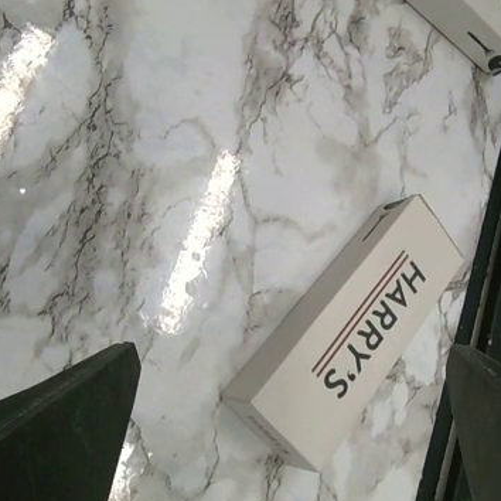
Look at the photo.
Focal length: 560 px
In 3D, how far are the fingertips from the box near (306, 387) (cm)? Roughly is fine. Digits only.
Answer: 14
